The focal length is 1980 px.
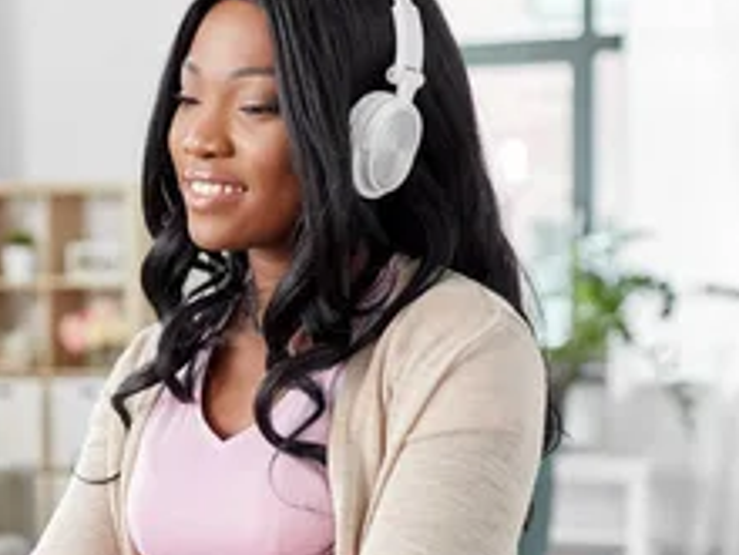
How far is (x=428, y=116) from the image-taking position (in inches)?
62.1

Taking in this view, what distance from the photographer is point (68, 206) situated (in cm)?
678

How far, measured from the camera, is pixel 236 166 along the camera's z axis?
59.6 inches

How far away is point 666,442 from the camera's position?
6.45 meters

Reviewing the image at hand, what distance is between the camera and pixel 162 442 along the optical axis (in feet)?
5.18

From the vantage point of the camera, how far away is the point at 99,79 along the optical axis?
22.9 feet

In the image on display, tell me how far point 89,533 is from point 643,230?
15.9ft

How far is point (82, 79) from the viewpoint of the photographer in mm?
6987

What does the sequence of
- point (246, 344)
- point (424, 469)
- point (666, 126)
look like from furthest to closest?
1. point (666, 126)
2. point (246, 344)
3. point (424, 469)

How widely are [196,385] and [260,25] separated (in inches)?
11.9

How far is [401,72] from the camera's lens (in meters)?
1.51

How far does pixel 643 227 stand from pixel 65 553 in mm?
4936

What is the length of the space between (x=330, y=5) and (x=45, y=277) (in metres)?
5.22

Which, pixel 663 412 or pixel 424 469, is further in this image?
pixel 663 412

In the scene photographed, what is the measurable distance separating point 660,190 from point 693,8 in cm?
56

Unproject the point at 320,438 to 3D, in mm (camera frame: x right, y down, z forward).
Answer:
(-37, 123, 1518)

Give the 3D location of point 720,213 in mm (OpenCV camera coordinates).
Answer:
(1069, -190, 6293)

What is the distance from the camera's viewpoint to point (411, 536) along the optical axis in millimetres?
1326

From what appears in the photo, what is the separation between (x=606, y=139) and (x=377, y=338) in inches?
205

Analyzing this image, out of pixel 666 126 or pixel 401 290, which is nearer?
pixel 401 290

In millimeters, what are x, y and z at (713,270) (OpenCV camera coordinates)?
(1054, -15, 6306)

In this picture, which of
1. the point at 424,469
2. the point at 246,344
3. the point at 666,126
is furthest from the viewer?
the point at 666,126
